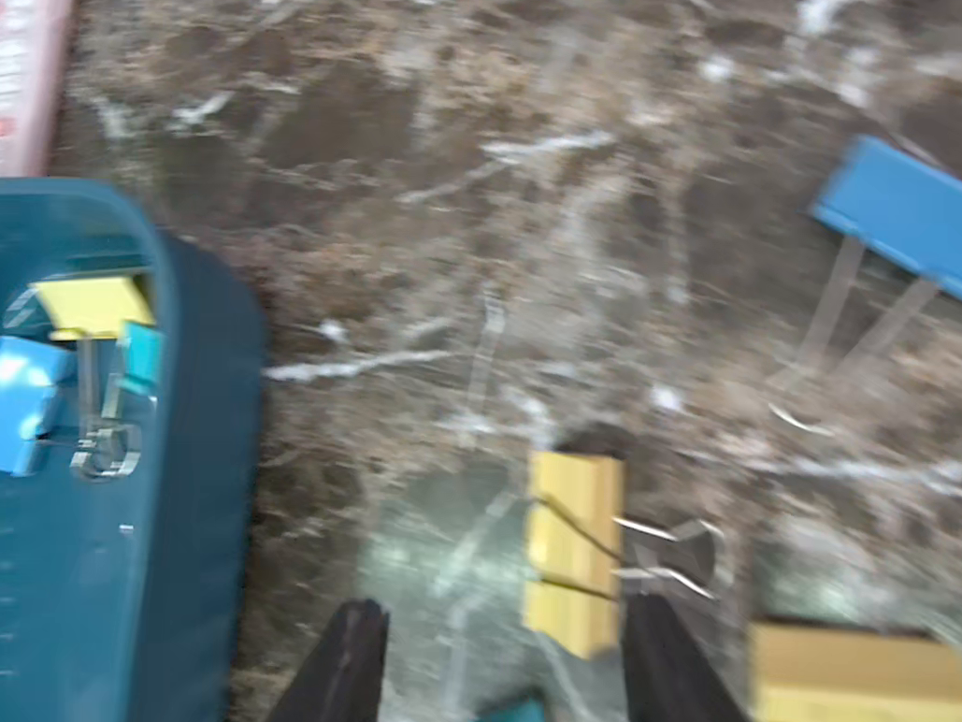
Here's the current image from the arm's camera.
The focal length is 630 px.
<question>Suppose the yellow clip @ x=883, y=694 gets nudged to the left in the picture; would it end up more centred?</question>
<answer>yes</answer>
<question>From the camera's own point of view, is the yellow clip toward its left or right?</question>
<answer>right</answer>
